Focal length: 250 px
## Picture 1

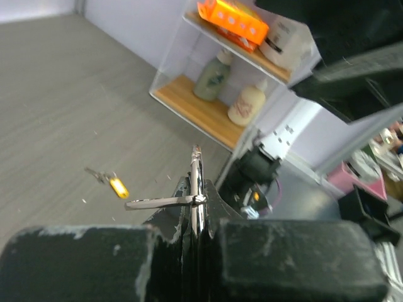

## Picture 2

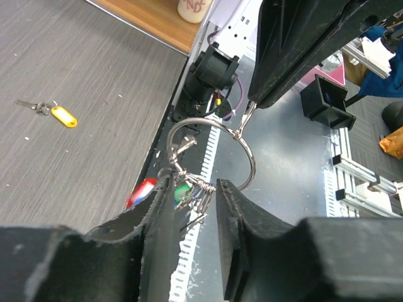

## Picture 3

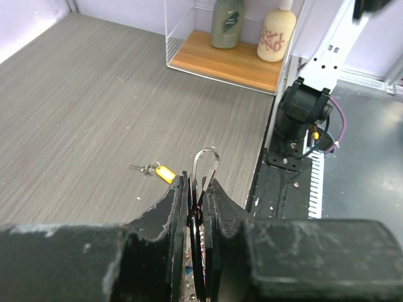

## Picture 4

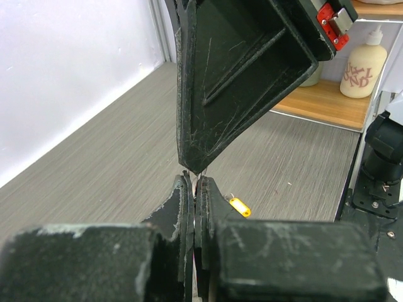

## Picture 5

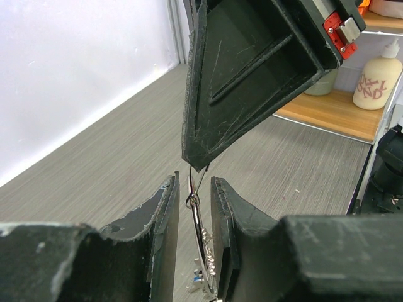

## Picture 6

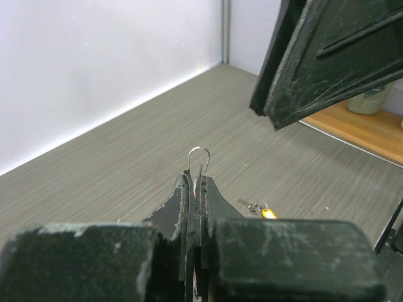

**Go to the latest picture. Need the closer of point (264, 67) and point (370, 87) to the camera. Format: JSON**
{"value": "point (370, 87)"}

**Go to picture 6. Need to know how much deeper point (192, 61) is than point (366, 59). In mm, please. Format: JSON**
{"value_mm": 788}

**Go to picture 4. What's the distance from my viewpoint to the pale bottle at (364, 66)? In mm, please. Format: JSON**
{"value_mm": 588}

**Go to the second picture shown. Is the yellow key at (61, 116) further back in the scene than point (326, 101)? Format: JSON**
{"value": false}

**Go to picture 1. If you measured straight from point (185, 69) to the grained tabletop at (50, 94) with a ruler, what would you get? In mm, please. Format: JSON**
{"value_mm": 429}

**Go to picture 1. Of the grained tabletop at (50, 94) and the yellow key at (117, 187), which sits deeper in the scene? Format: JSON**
{"value": "grained tabletop"}

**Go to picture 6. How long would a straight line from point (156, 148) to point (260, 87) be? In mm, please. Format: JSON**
{"value_mm": 508}

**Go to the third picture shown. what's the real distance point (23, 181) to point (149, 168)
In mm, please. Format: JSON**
{"value_mm": 234}

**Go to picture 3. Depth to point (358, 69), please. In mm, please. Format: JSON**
{"value_mm": 696}

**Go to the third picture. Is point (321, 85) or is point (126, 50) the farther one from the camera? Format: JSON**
{"value": "point (126, 50)"}

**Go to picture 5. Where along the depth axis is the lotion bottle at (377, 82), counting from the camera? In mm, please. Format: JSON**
{"value_mm": 594}

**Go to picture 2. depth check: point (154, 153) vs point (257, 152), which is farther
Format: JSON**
{"value": "point (257, 152)"}

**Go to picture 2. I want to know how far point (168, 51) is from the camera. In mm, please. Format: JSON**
{"value_mm": 623}

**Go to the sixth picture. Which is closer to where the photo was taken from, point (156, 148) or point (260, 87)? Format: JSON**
{"value": "point (260, 87)"}

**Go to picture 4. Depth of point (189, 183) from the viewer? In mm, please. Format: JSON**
{"value_mm": 128}

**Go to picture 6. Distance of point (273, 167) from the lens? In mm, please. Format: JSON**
{"value_mm": 571}

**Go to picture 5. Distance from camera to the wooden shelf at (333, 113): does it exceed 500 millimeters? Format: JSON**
{"value": true}

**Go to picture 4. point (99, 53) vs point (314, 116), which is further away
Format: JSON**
{"value": "point (99, 53)"}

